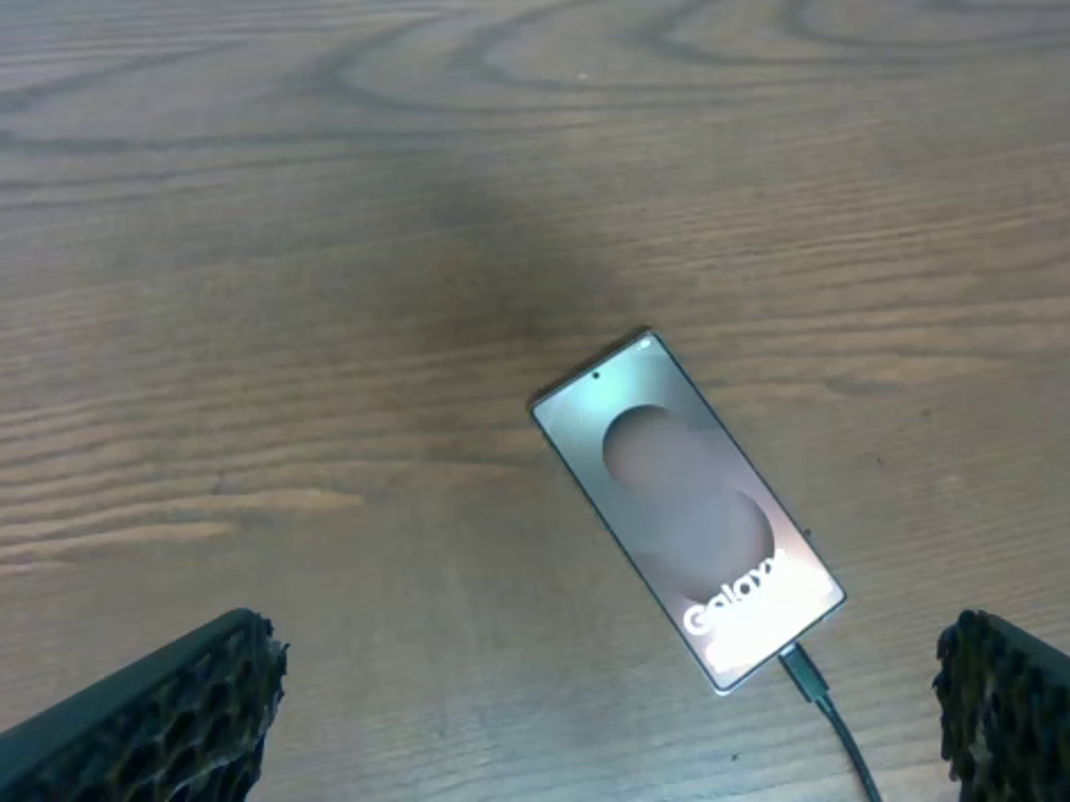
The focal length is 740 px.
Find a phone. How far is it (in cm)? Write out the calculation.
Pixel: (712, 541)
Opposite edges: (591, 360), (784, 647)
Size in pixels = √((784 - 591)² + (647 - 360)²) = 346 px
True size ≈ 16.4 cm
Distance from the camera = focal length × true size / size in pixels = 740 × 16.4 / 346 = 35.1 cm
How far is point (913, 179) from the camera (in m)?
0.428
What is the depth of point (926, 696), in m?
0.340
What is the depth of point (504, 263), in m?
0.396
